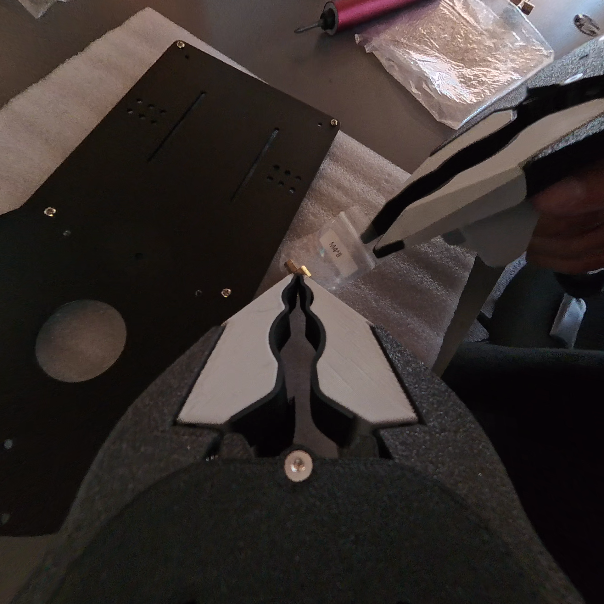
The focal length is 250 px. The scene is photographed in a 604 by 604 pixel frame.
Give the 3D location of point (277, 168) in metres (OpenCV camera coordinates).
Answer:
(-0.016, -0.090, 0.170)

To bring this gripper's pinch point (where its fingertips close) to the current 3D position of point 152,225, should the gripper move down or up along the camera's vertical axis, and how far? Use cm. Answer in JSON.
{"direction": "up", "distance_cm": 2.9}

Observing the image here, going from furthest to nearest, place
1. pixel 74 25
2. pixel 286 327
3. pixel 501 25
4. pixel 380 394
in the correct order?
1. pixel 501 25
2. pixel 74 25
3. pixel 286 327
4. pixel 380 394

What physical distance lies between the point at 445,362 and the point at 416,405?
4.73 inches

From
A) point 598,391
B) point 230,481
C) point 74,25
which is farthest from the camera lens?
point 74,25

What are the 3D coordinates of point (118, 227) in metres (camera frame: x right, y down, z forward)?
(-0.102, -0.042, 0.141)

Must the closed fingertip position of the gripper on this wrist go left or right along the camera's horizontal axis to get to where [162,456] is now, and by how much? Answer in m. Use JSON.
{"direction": "left", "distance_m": 0.031}

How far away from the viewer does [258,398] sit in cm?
6.9

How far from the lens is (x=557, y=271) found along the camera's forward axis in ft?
0.609

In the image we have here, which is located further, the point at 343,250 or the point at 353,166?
the point at 353,166

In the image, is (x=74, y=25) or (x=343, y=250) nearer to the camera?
(x=343, y=250)

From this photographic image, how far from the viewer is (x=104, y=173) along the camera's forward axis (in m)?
0.147

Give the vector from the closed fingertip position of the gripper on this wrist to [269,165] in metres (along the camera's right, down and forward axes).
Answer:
(-0.022, -0.076, 0.015)

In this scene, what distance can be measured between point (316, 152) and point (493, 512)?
0.640 ft

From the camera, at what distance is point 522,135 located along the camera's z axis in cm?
11.3

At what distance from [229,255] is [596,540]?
229mm

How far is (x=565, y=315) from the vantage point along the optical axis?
94.5 cm

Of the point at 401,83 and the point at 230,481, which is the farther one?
the point at 401,83

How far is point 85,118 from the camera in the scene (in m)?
0.163

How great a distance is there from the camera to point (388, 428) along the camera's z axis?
63 mm

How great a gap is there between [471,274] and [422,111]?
0.494 feet

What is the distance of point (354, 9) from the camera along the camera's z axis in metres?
0.216

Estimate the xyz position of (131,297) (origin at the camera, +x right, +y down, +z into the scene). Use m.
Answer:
(-0.090, -0.002, 0.133)

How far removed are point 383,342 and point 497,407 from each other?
0.460 feet

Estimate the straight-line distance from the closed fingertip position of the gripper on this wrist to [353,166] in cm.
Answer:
10.2

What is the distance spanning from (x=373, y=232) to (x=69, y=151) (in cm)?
19.3

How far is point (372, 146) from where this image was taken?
201mm
